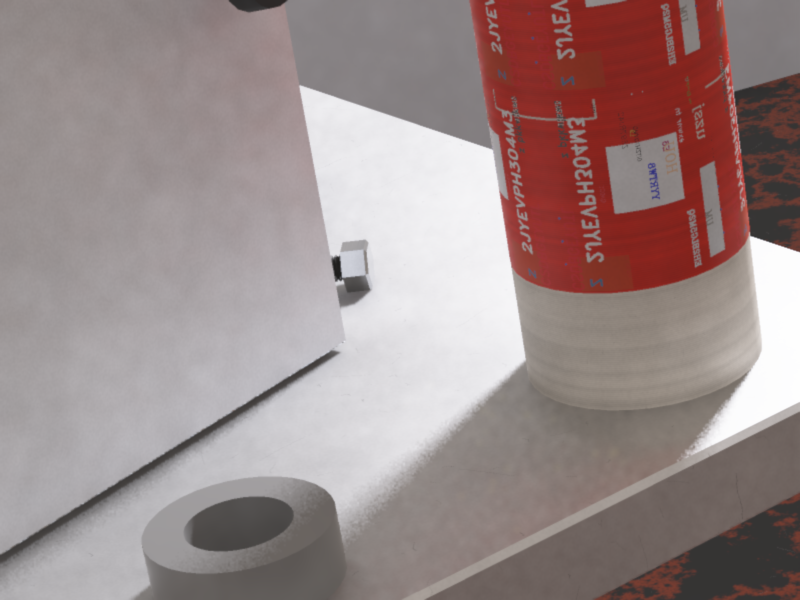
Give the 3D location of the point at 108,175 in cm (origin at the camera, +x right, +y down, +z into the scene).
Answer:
(-8.8, -3.8, 86.2)

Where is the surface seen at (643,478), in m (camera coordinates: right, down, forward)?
(0.072, 0.053, 0.838)

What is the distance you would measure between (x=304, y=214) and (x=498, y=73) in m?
0.105

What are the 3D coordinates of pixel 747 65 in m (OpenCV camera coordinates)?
(0.464, -0.313, 3.794)

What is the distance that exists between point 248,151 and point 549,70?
4.56 inches

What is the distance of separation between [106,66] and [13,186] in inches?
1.93

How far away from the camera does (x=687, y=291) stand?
2.845ft

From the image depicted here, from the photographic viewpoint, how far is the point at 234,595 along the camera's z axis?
0.789m

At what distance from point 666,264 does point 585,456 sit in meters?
0.063

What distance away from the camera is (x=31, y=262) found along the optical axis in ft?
2.770

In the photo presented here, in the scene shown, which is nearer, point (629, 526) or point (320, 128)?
point (629, 526)

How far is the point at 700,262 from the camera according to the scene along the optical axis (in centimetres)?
86.6

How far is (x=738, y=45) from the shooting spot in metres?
3.780

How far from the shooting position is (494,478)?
0.853 metres

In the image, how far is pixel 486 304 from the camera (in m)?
0.972

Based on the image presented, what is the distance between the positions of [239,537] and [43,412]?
0.075 m

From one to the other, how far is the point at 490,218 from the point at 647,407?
0.180 metres

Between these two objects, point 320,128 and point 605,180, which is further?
point 320,128

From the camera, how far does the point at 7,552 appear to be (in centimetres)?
85.9

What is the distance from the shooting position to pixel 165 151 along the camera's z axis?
0.879 m
